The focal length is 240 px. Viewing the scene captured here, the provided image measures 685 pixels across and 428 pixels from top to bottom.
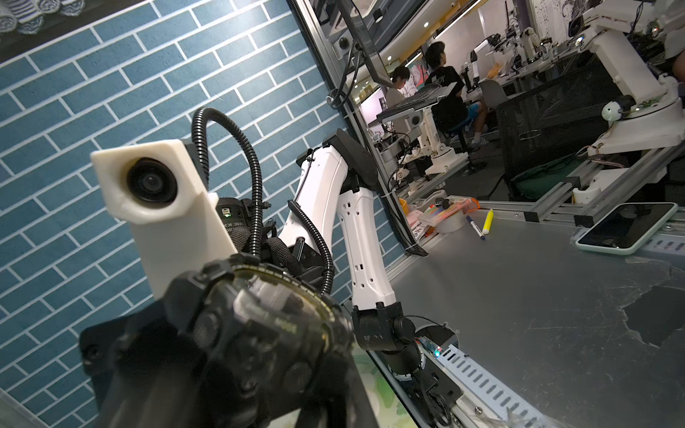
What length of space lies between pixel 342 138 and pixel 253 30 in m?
0.39

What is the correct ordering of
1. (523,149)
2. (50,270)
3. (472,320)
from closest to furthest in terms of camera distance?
(472,320)
(50,270)
(523,149)

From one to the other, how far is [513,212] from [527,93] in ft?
2.88

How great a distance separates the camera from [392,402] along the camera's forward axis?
16.06 inches

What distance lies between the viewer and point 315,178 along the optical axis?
0.34m

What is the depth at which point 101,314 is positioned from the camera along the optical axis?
21.18 inches

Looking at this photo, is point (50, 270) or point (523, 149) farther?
point (523, 149)

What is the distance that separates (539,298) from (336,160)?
0.42 meters

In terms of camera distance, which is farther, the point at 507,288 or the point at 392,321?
the point at 507,288

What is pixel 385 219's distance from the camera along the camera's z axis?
0.71 metres

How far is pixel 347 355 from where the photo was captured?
0.258ft

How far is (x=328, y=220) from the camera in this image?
321 millimetres

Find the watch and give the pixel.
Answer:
(259, 325)

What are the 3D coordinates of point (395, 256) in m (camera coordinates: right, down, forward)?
(0.187, 0.080, 0.737)

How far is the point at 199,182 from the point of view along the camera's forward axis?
4.45 inches

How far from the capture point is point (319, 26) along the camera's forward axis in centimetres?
56.0

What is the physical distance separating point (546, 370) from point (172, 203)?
1.558ft

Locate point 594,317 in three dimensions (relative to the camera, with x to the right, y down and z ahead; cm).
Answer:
(38.7, 12.2, 35.7)
